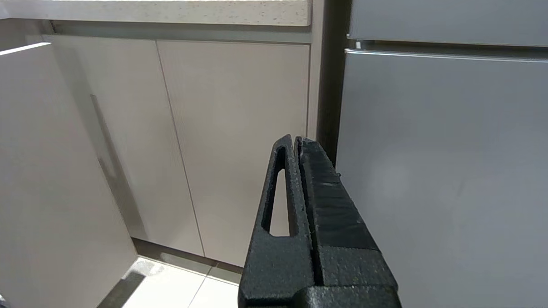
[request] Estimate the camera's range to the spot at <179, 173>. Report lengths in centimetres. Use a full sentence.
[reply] The spot at <179, 173> has a depth from the camera of 76.3 cm.
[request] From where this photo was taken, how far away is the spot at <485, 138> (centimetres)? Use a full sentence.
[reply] In camera coordinates, the spot at <485, 138> has a depth of 40.8 cm.
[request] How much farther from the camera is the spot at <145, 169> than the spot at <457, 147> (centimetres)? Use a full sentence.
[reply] The range offset of the spot at <145, 169> beyond the spot at <457, 147> is 36.9 cm.
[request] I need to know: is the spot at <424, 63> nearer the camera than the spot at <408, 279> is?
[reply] Yes
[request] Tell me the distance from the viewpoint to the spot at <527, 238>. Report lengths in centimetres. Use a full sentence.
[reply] The distance from the camera to the spot at <527, 238> is 46.6 cm.
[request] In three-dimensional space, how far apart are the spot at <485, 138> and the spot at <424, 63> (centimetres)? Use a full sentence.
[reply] The real-world distance between the spot at <485, 138> and the spot at <424, 63> is approximately 13.8 cm.
